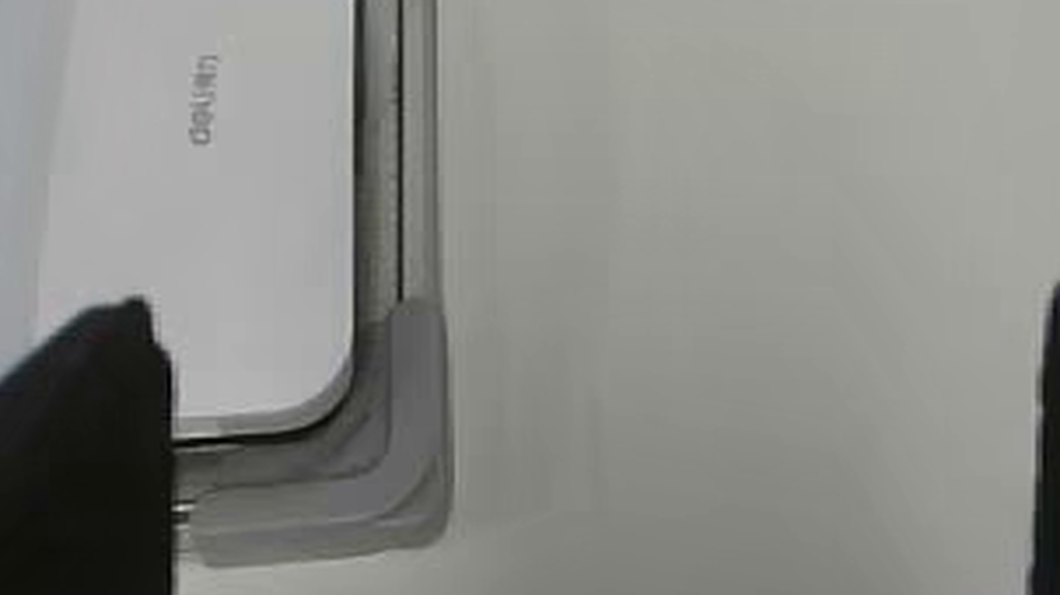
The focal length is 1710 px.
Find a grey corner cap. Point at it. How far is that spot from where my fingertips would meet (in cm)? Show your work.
Where the fingertips would meet: at (599, 415), depth ≈ 12.1 cm
Grey corner cap: at (355, 484), depth ≈ 33.2 cm
Ahead = object depth - fingertip depth = 33.2 - 12.1 = 21.1 cm
Right of the fingertips ≈ -4.9 cm
Down from the fingertips ≈ 5.8 cm
Straight-line distance = sqrt(ahead^2 + right^2 + down^2) = sqrt(21.1^2 + (-4.9)^2 + 5.8^2) = 22.4 cm
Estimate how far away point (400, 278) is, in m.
0.364
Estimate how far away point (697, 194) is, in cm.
39.3
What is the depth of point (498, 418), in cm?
35.8
